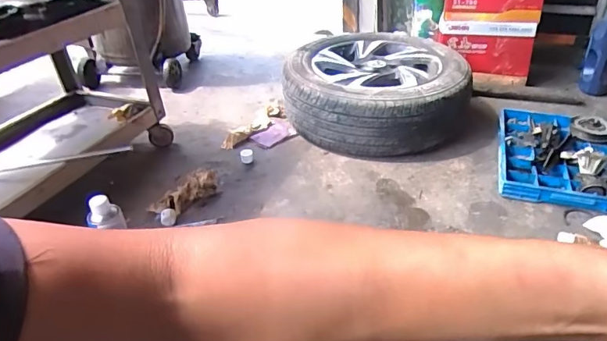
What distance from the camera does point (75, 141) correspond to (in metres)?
1.578

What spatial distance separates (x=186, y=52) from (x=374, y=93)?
1227mm

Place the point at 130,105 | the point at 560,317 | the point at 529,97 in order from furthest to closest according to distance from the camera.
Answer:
the point at 529,97 → the point at 130,105 → the point at 560,317

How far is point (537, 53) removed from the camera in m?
1.937

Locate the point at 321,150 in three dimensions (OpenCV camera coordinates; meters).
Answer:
(0.061, -0.067, 1.495)

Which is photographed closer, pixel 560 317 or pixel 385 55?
pixel 560 317

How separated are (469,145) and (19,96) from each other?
75.94 inches

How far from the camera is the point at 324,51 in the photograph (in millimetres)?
1666

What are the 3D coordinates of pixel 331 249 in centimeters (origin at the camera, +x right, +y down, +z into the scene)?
(1.6, 4.3, 25.5)

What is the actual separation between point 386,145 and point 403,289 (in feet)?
3.911

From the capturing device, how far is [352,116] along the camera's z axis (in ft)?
4.476

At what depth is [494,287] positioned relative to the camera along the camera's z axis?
0.235m

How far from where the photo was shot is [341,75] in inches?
59.81

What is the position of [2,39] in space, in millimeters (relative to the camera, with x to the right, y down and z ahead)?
(-769, -339, 1240)

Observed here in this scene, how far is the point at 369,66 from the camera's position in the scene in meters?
1.560

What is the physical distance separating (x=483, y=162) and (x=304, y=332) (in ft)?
4.160

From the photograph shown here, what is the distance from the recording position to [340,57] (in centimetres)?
161.9

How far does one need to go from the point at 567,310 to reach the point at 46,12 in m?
1.418

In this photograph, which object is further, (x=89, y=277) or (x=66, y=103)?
(x=66, y=103)

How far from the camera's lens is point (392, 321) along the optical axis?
249 millimetres

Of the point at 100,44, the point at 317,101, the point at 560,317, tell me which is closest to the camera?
the point at 560,317

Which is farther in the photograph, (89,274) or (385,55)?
(385,55)

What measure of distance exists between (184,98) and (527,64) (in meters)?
1.397
